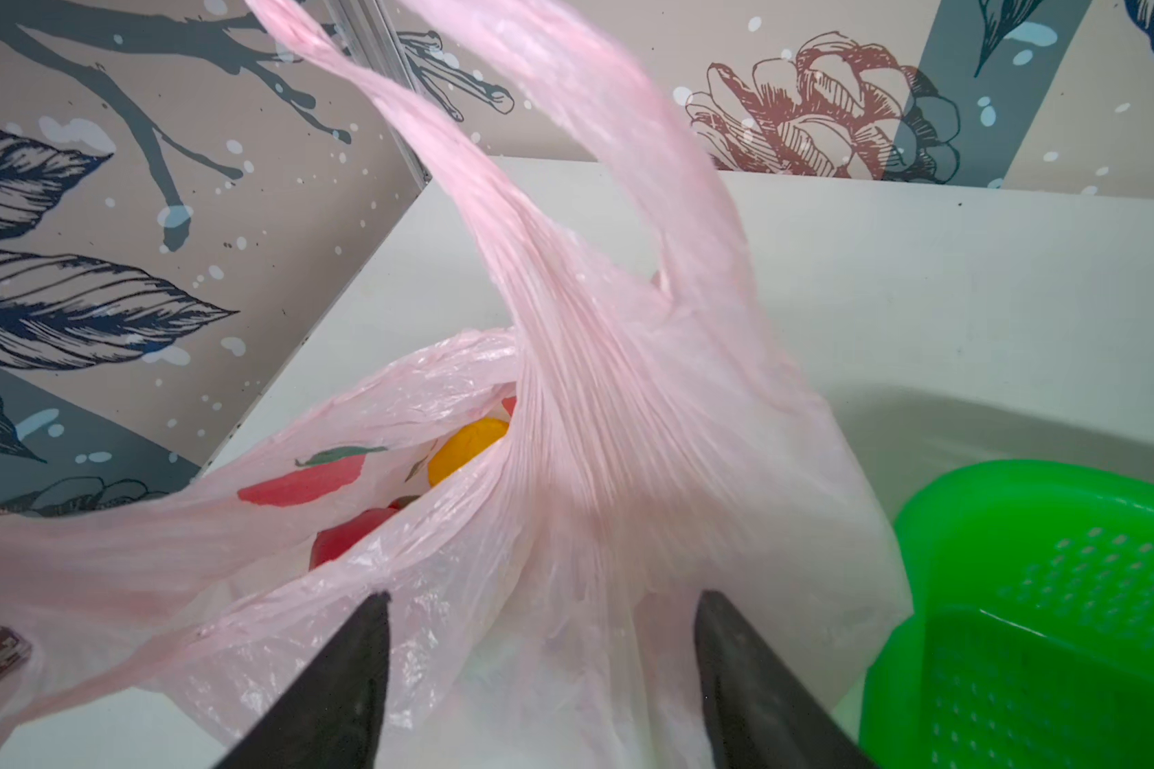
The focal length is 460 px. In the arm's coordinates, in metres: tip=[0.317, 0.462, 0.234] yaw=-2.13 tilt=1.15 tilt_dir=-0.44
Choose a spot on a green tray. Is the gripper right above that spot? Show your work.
Green tray: pixel (1044, 664)
Going straight down, the gripper lands at: (649, 698)
Gap right in the image ≈ 0.194 m
Gap up in the image ≈ 0.011 m
Image right, in the arm's axes = (cos(yaw), sin(yaw)) = (cos(-2.13), sin(-2.13)) = (-0.531, -0.848)
Image up, in the arm's axes = (-sin(yaw), cos(yaw)) = (0.848, -0.531)
Move = gap right × image right + gap up × image up = 0.194 × (-0.531, -0.848) + 0.011 × (0.848, -0.531) = (-0.094, -0.170) m
Goal = tip + move = (0.317, 0.462) + (-0.094, -0.170) = (0.223, 0.292) m
Distance to move = √((-0.094)² + (-0.170)²) = 0.194 m
Lined up (within 0.02 m)? 0.194 ≥ 0.02, so no
